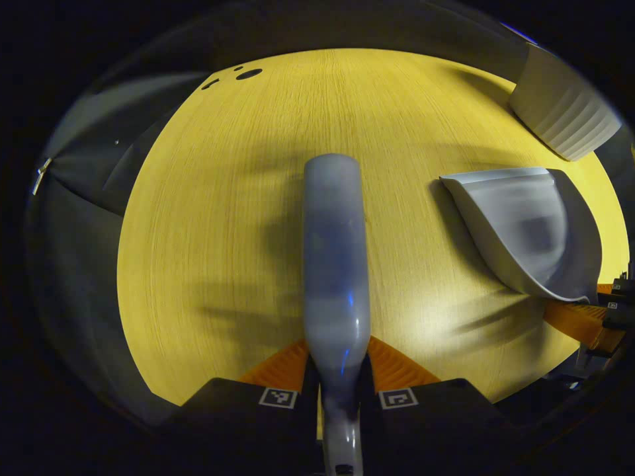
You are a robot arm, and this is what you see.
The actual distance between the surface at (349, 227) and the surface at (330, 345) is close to 2.9 in.
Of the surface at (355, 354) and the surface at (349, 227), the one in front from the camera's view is the surface at (355, 354).
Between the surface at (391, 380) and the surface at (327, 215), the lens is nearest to the surface at (391, 380).
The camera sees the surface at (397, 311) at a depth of 6.4 in.
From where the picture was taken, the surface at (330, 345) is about 3.7 in away.
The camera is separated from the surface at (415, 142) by 8.0 in.
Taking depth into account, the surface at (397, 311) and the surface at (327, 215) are 4.4 in apart.
